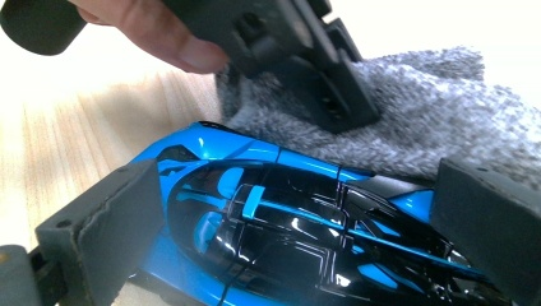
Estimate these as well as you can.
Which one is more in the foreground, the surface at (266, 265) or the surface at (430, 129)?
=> The surface at (266, 265) is nearer.
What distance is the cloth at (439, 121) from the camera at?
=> It's about 106 mm away.
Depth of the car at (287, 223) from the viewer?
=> About 90 mm.
